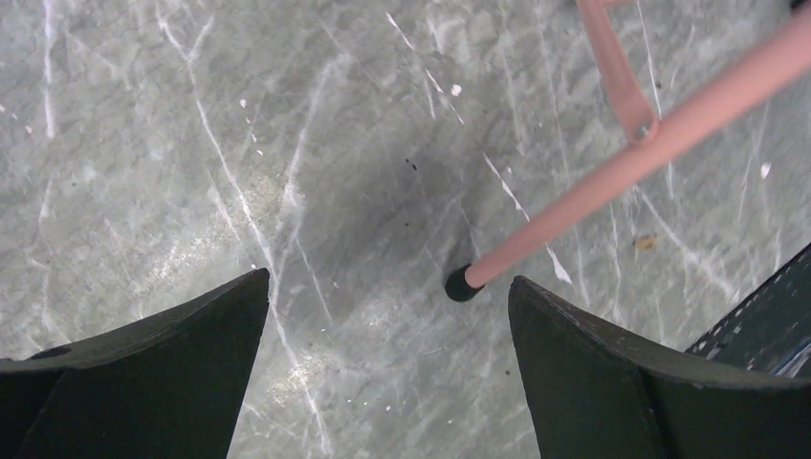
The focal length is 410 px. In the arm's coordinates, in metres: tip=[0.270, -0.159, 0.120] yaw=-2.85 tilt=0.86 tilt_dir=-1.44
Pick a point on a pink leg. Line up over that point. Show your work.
Pink leg: pixel (776, 62)
Spot straight below the gripper: (363, 252)
Gap right in the picture ~ 0.091 m
Gap up in the picture ~ 0.063 m
Picture right, in the arm's axes = (cos(yaw), sin(yaw)) = (cos(-2.85), sin(-2.85)) = (-0.958, -0.287)
Picture up, in the arm's axes = (-sin(yaw), cos(yaw)) = (0.287, -0.958)
Move = gap right * picture right + gap up * picture up = 0.091 * (-0.958, -0.287) + 0.063 * (0.287, -0.958) = (-0.069, -0.086) m
New position = tip + move = (0.270, -0.159) + (-0.069, -0.086) = (0.201, -0.245) m
Distance to move = sqrt((-0.069)**2 + (-0.086)**2) = 0.110 m
Lined up before moving (within 0.02 m)? 0.110 >= 0.02, so no
